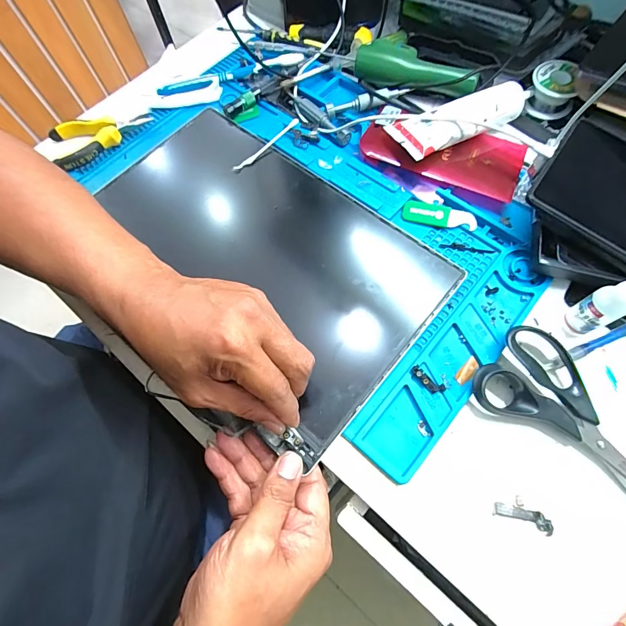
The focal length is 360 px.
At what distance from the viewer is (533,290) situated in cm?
32.6

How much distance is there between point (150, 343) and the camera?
9.00 inches

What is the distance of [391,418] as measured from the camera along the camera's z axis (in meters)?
0.29

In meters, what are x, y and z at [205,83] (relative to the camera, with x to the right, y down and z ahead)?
(-0.136, -0.290, 0.454)

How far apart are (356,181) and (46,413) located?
0.33 meters

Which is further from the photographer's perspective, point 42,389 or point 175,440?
point 175,440

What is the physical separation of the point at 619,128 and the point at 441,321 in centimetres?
24.8

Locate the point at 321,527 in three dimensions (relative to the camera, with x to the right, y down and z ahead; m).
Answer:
(0.006, 0.147, 0.247)

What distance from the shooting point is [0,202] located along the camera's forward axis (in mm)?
261

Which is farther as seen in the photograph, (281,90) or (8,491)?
(281,90)

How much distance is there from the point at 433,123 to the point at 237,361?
1.002 feet

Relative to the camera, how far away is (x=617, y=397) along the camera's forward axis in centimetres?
29.0

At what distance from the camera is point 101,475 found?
238 mm

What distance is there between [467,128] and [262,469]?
369 millimetres

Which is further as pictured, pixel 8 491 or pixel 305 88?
pixel 305 88

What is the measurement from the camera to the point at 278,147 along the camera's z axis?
0.40 meters

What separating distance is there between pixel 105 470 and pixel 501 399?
30.1 cm

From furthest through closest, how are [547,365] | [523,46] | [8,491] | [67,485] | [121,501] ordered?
[523,46]
[547,365]
[121,501]
[67,485]
[8,491]

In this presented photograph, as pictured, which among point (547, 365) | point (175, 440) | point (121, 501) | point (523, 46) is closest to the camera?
point (121, 501)

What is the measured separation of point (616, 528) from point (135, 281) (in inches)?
16.40

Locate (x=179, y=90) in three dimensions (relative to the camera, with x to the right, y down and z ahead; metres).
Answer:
(-0.170, -0.283, 0.457)

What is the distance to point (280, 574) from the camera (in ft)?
0.70

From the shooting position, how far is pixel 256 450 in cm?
28.5
